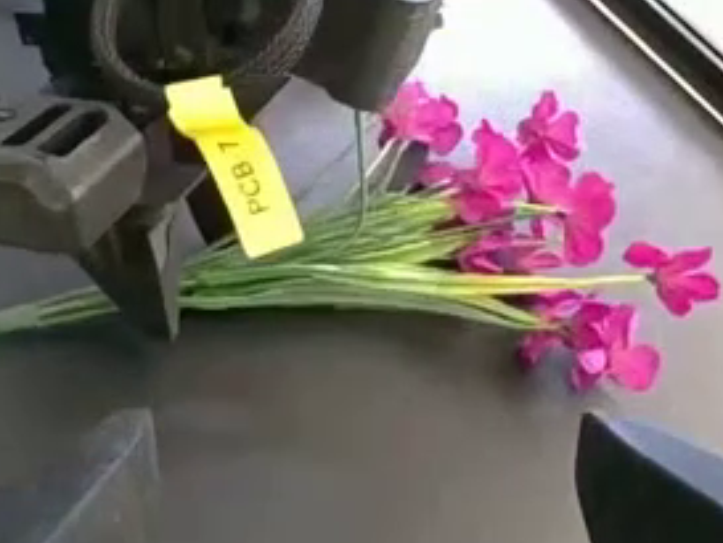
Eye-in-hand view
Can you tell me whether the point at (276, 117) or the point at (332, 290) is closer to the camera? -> the point at (332, 290)
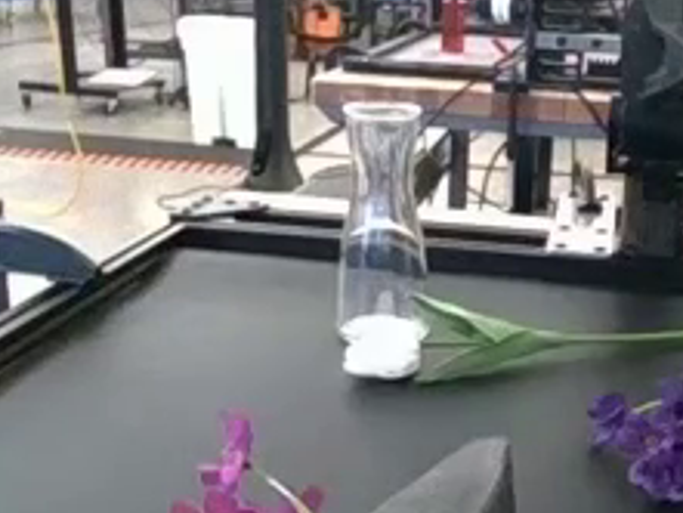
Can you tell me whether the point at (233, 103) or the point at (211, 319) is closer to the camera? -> the point at (211, 319)
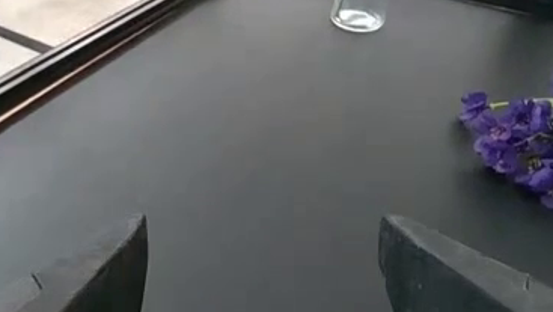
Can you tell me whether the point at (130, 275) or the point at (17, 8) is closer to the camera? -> the point at (130, 275)
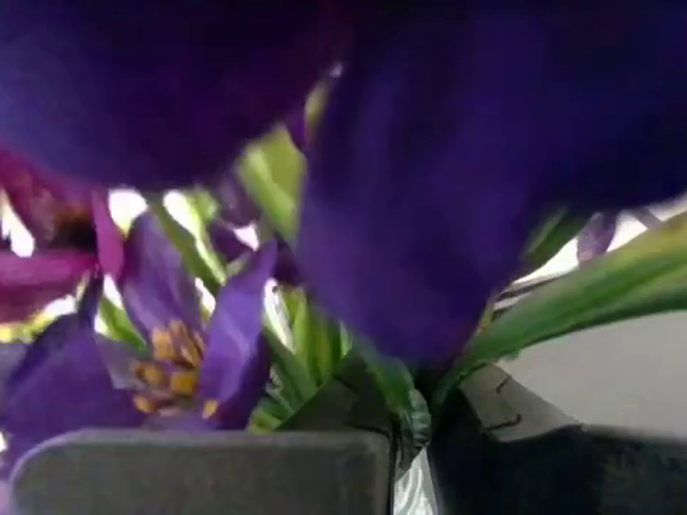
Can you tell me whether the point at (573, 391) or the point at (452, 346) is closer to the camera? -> the point at (452, 346)
